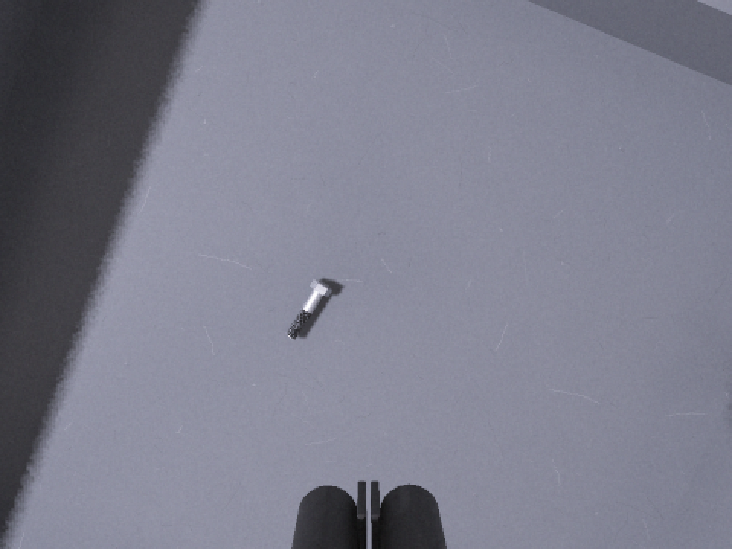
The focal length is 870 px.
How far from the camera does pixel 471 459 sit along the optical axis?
29.8cm

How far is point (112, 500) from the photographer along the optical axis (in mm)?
297

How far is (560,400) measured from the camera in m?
0.296

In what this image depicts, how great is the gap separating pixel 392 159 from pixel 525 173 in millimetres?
44

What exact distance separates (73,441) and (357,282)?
0.110m

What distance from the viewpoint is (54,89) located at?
0.918ft

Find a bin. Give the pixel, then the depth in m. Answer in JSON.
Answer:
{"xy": [464, 223], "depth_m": 0.288}

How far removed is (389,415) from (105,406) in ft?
0.314

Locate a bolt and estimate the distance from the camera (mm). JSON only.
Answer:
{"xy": [308, 307], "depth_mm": 285}

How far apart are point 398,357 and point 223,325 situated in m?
0.060

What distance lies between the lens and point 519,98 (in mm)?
283

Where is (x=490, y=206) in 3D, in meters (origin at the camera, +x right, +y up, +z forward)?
(0.041, 0.022, 0.287)

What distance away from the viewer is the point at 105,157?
11.13 inches

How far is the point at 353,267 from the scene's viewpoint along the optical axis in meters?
0.289

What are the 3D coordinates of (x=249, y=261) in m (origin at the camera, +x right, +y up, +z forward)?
(-0.039, 0.004, 0.288)

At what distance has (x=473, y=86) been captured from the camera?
11.11 inches
